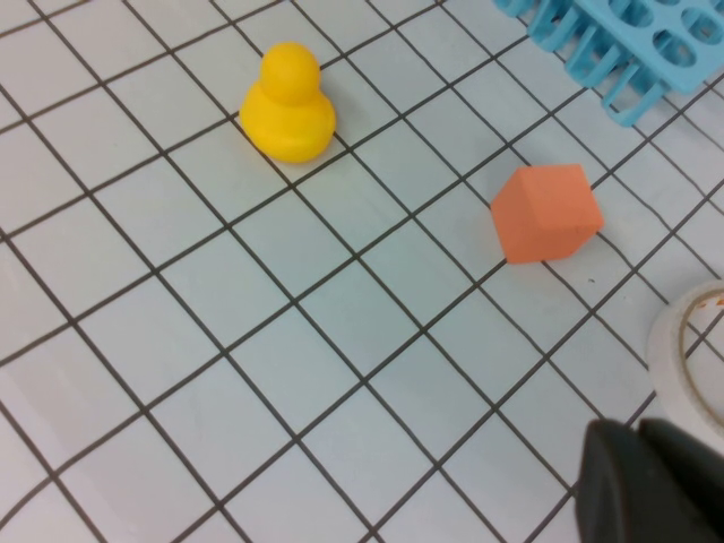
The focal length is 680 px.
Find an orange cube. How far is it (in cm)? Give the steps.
Pixel: (544, 213)
Edges: (495, 228), (593, 196)
Span in the image = √((593 − 495)² + (228 − 196)²) = 103 px
True span ≈ 5.0 cm
Distance = focal length × true span / span in the image = 680 × 5.0 / 103 = 33.0 cm
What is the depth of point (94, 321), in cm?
30.0
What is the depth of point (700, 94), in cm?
45.5
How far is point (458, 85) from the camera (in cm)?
40.8
